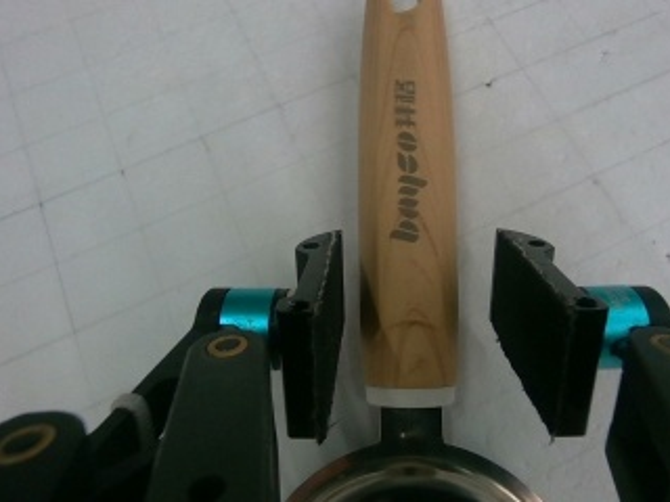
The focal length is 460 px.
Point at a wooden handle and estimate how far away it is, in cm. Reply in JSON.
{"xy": [407, 157], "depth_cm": 10.6}
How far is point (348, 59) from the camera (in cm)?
13.9
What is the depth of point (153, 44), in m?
0.142
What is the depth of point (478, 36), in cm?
14.0
